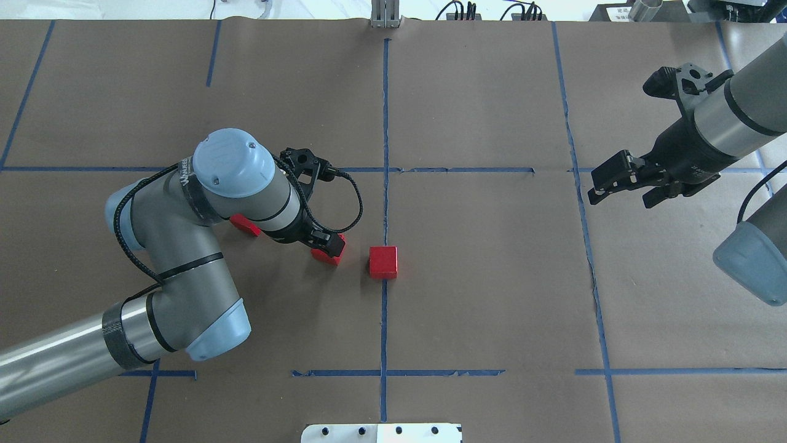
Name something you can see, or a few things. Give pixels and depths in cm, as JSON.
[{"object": "metal cup", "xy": [641, 10], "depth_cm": 107.8}, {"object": "aluminium frame post", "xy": [384, 13], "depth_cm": 99.0}]
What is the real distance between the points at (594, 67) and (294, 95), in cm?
68.9
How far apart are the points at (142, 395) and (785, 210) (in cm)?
91.9
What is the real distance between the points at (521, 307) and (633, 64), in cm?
64.3
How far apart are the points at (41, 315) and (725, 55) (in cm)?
155.1
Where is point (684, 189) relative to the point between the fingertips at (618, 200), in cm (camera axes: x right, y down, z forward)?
7.0, -1.2, -3.7
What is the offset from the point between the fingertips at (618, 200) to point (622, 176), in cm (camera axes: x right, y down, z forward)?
-4.1, -2.6, -8.9
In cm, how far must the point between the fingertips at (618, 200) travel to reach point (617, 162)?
11.3
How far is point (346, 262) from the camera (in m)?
0.825
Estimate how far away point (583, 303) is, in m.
0.800
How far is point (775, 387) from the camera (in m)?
0.759
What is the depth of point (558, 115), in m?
0.946
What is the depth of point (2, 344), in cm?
76.3
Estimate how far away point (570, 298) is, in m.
0.802
